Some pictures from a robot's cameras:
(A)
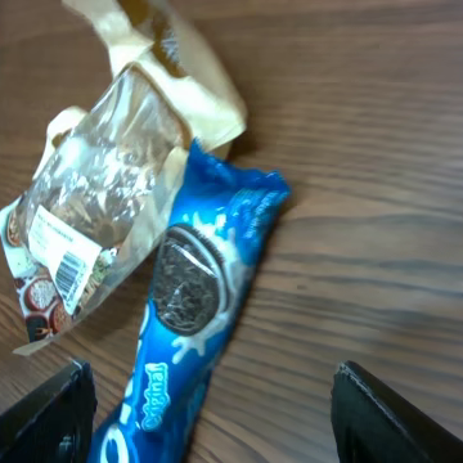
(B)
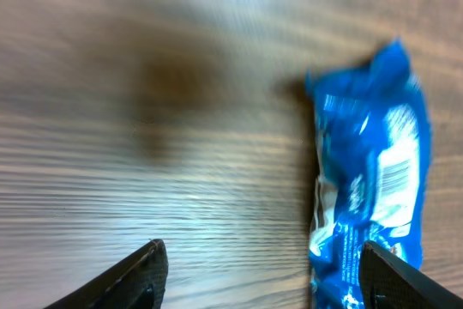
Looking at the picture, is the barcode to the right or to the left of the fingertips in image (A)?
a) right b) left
b
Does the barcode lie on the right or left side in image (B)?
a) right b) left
a
